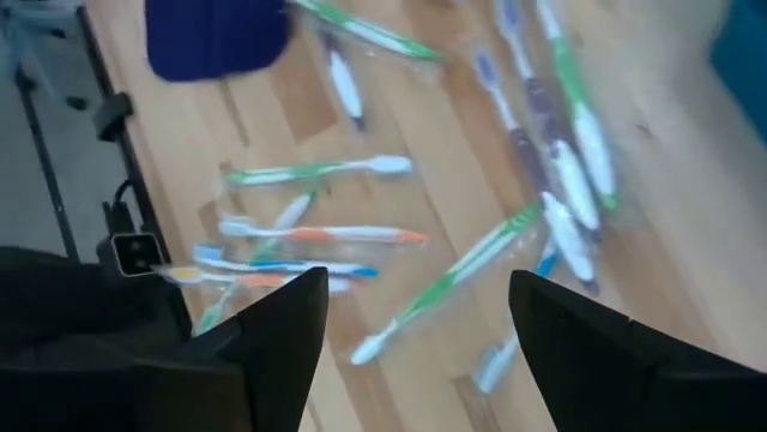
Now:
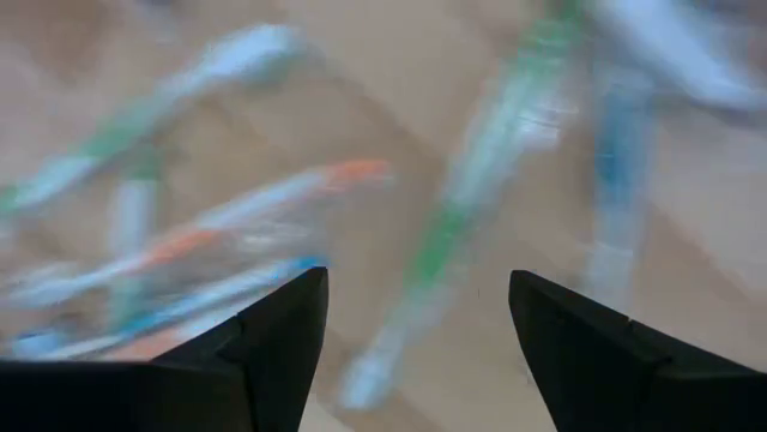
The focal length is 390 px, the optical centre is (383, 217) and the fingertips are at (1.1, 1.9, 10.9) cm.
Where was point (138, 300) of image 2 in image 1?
[270, 252]
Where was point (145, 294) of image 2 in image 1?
[275, 250]
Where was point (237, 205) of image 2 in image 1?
[346, 228]
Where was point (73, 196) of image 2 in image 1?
[270, 188]
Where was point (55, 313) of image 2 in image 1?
[225, 240]
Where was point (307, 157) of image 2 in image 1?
[391, 220]
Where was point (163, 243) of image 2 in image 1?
[299, 229]
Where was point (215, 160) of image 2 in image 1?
[347, 202]
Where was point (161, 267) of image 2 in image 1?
[291, 240]
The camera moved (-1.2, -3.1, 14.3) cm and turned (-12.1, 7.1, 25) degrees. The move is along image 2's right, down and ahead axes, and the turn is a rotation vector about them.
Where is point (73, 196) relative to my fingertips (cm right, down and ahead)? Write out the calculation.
In image 1: (270, 188)
Lens distortion: small
Corrected for the turn = (270, 188) rotated by (12.1, -7.1, -25) degrees = (193, 168)
Disparity in x = 193 - 73 = 120 px
Pixels from centre = 193 - 383 = -190 px
Depth = (focal length * move right - pixels from centre * move ahead) / disparity = (390 * (-1.2) - (-190) * 14.3) / 120 = (-468 - (-2717)) / 120 = 2249 / 120 = 18.7 cm
Right of the camera ≈ -15.0 cm
Down from the camera ≈ -1.1 cm
From the fingertips = (right, down, depth) - fingertips = (-15.0, -1.1, 18.7) - (1.1, 1.9, 10.9) = (-16.1, -3.0, 7.8) cm
Between the fingers? no
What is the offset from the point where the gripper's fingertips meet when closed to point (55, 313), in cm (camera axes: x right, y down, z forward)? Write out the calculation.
In image 1: (225, 240)
Lens distortion: small
Corrected for the turn = (225, 240) rotated by (12.1, -7.1, -25) degrees = (177, 238)
Disparity in x = 177 - 55 = 122 px
Pixels from centre = 177 - 383 = -206 px
Depth = (focal length * move right - pixels from centre * move ahead) / disparity = (390 * (-1.2) - (-206) * 14.3) / 122 = (-468 - (-2945.8)) / 122 = 2477.8 / 122 = 20.3 cm
Right of the camera ≈ -17.3 cm
Down from the camera ≈ 5.1 cm
From the fingertips = (right, down, depth) - fingertips = (-17.3, 5.1, 20.3) - (1.1, 1.9, 10.9) = (-18.4, 3.2, 9.4) cm
Between the fingers? no
